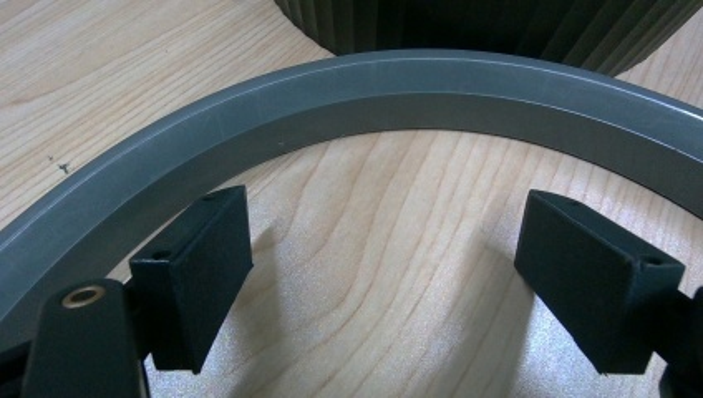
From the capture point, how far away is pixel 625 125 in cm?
10.2

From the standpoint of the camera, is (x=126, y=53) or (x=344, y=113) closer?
(x=344, y=113)

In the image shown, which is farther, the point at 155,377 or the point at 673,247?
the point at 673,247

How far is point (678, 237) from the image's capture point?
4.18 inches

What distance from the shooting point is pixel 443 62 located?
0.341 feet

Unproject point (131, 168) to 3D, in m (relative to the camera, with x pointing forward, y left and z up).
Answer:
(0.091, 0.056, 0.008)

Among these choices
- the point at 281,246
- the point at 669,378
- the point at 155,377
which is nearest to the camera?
the point at 669,378

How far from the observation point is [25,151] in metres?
0.119

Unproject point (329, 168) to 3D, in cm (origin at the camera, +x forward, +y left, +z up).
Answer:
(11.6, 0.7, 1.0)

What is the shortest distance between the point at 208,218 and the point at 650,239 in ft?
0.402

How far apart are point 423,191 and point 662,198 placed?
2.96 inches

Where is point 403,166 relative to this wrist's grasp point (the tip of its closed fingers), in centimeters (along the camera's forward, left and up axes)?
(0.3, -0.7, 1.8)

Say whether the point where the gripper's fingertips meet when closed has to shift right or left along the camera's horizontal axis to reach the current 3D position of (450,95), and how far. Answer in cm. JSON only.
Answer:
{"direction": "right", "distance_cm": 2.0}

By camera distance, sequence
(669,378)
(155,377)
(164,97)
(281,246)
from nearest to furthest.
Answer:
(669,378) < (155,377) < (281,246) < (164,97)

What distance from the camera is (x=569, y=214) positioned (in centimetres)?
7.4

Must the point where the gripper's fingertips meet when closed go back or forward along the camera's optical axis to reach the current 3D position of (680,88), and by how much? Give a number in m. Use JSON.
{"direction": "forward", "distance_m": 0.021}

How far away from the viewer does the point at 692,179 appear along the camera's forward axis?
0.103m

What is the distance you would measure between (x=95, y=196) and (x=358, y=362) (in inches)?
3.03

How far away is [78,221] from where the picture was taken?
0.086 meters

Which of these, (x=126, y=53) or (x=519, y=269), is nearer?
(x=519, y=269)

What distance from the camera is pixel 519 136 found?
120mm

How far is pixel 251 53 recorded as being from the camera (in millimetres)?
140

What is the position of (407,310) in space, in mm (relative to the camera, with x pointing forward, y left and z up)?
(96, -15, -30)

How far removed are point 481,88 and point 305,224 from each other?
0.066 m

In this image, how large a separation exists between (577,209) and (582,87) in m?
0.047

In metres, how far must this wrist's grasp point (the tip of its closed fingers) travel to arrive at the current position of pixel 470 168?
0.034
